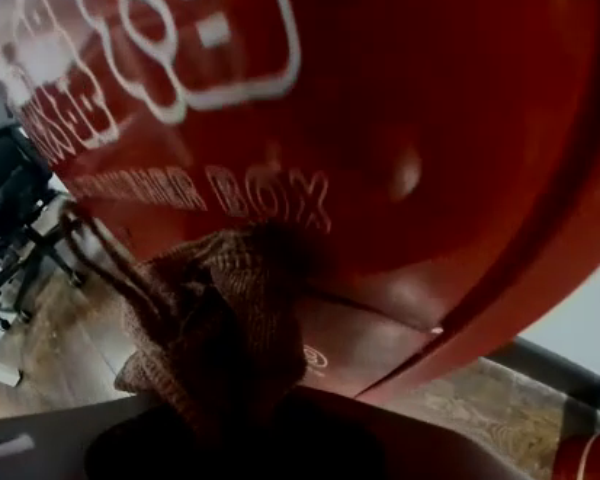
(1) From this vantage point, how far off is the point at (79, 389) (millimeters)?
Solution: It's 278 millimeters away.
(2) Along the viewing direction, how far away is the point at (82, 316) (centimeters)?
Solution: Approximately 42.2 centimeters.
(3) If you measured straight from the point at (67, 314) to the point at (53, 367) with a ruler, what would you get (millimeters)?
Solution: Straight line: 182 millimeters.
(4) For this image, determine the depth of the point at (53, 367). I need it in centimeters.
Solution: 30.2 centimeters from the camera.
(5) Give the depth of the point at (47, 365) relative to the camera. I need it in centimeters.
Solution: 30.0 centimeters, roughly.
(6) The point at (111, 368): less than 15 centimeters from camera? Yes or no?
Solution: No.
